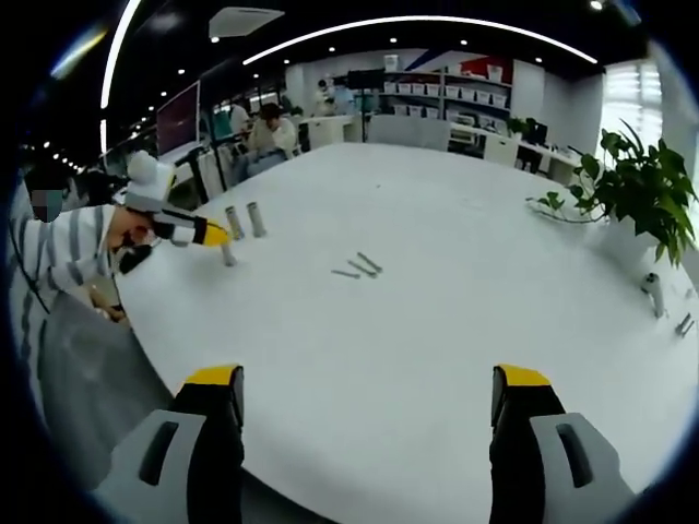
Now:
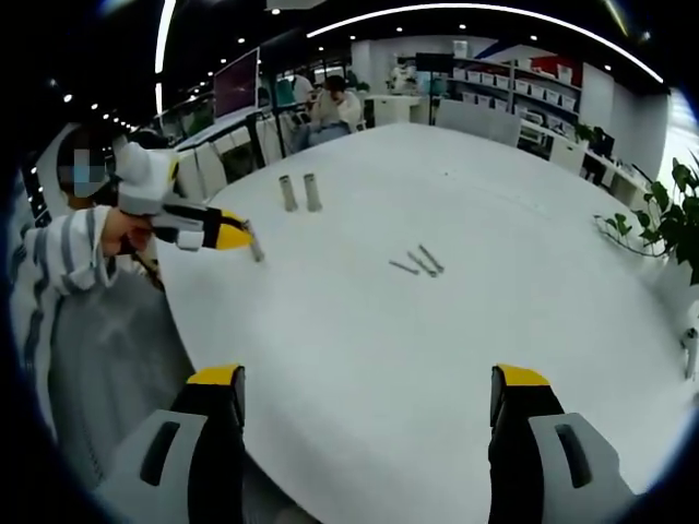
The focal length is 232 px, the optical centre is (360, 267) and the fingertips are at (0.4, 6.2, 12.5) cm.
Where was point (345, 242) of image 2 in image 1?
[291, 261]
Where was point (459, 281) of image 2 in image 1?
[401, 280]
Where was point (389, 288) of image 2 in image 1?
[335, 294]
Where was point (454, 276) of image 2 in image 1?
[395, 276]
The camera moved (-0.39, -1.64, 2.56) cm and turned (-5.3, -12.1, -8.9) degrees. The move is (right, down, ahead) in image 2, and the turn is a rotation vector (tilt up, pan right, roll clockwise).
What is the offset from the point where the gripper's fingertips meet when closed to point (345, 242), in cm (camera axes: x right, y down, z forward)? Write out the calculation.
In image 1: (291, 261)
Lens distortion: small
With the camera's turn undone = (291, 261) rotated by (5.3, 12.1, 8.9) degrees = (345, 233)
Disparity in y = 233 − 242 = -9 px, too small to triangulate
Depth ≈ 32.5 cm
Right of the camera = (x − centre x) × depth ÷ focal length = (345 − 360) × 32.5 ÷ 232 = -2.1 cm
Down from the camera = (y − centre y) × depth ÷ focal length = (242 − 267) × 32.5 ÷ 232 = -3.5 cm
Offset = (right, down, depth) − fingertips = (-2.1, -3.5, 32.5) − (0.4, 6.2, 12.5) = (-2.5, -9.7, 20.0) cm
Is that point where the fingertips would close? no
